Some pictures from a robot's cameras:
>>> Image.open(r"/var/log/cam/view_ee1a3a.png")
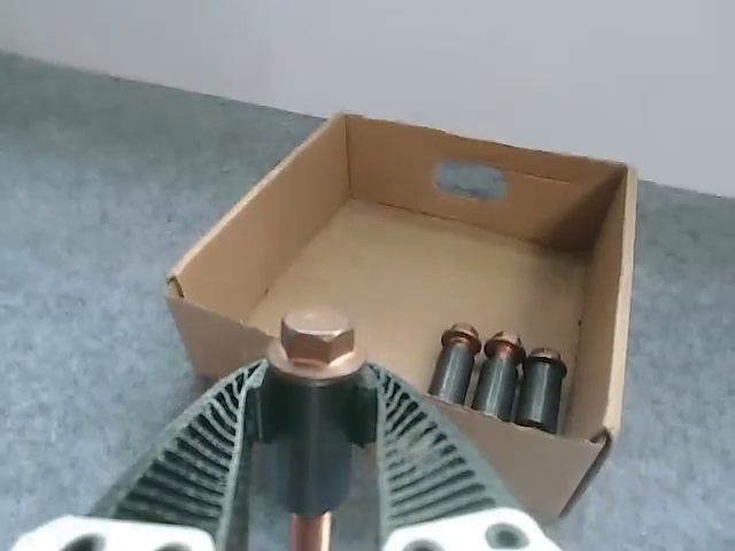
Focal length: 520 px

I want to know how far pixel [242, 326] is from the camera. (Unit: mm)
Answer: I'd say 217 millimetres.
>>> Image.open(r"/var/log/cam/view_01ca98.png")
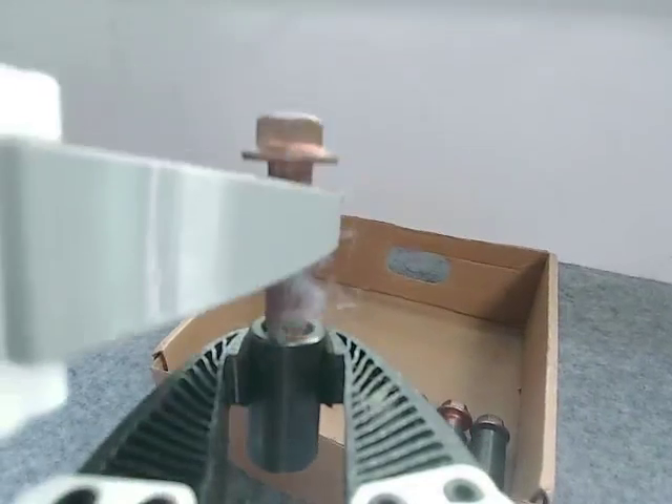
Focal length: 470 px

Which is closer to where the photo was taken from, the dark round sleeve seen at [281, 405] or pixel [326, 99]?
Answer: Closer: the dark round sleeve seen at [281, 405]
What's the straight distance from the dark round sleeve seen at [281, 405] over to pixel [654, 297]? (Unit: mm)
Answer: Just about 395 millimetres.
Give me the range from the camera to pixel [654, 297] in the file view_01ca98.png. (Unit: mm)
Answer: About 396 millimetres from the camera.
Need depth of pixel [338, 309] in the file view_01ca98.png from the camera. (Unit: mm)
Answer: It's about 371 millimetres away.
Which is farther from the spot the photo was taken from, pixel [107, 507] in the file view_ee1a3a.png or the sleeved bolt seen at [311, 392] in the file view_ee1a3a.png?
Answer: That would be the sleeved bolt seen at [311, 392] in the file view_ee1a3a.png.
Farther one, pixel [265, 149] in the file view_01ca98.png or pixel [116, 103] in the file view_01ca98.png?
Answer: Pixel [116, 103] in the file view_01ca98.png is more distant.
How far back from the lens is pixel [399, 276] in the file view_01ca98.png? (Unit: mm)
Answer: 377 millimetres from the camera.
